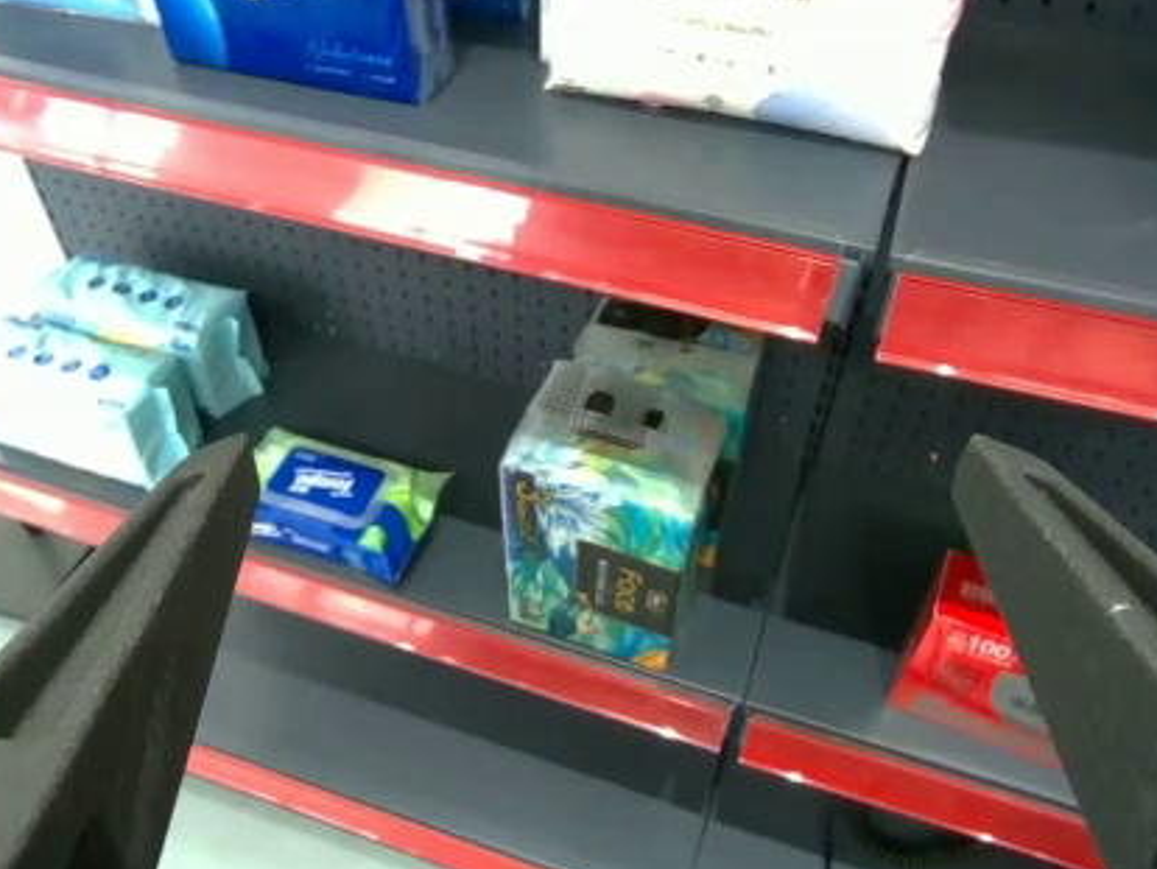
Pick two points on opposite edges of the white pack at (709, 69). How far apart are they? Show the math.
Physical size ≈ 19.3 cm
Endpoints: (551, 69), (940, 69)
Size in the image = 940 − 551 = 389 px
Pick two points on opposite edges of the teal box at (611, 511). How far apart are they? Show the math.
Physical size ≈ 13.4 cm
Endpoints: (502, 477), (696, 539)
Size in the image = √((696 − 502)² + (539 − 477)²) = 204 px
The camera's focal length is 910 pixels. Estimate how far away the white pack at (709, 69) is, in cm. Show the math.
Depth = focal length × physical size ÷ size in the image = 910 × 19.3 ÷ 389 = 45.1 cm
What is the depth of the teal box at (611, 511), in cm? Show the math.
Depth = focal length × physical size ÷ size in the image = 910 × 13.4 ÷ 204 = 59.8 cm
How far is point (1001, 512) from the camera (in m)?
0.111
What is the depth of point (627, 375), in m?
0.656
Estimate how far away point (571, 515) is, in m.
0.615
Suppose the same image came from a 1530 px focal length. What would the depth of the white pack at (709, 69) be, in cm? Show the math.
Depth = focal length × physical size ÷ size in the image = 1530 × 19.3 ÷ 389 = 75.9 cm
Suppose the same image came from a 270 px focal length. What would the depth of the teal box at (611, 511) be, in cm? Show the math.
Depth = focal length × physical size ÷ size in the image = 270 × 13.4 ÷ 204 = 17.7 cm
